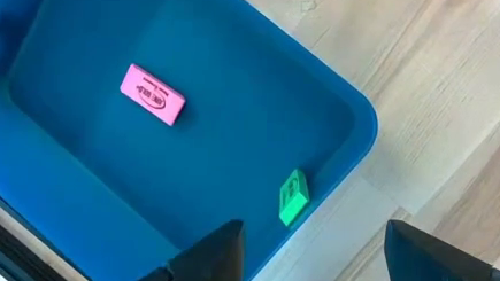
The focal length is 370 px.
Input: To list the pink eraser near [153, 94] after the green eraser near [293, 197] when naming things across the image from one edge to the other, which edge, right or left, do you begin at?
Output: right
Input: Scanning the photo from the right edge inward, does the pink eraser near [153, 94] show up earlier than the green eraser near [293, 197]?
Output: no
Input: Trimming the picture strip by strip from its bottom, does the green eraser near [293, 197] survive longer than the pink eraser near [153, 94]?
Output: no
